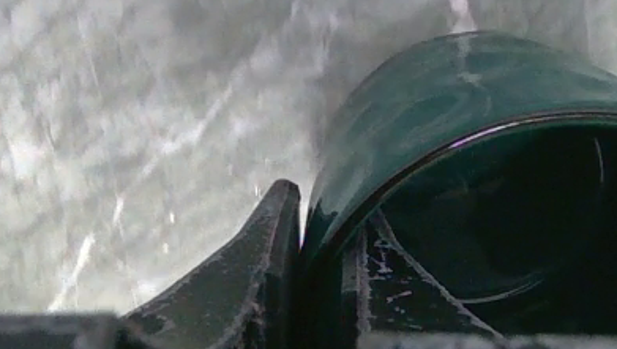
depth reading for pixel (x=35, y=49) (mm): 180
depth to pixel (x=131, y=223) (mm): 199
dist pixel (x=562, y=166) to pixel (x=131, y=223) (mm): 120
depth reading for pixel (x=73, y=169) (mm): 193
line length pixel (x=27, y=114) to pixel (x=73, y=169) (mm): 19
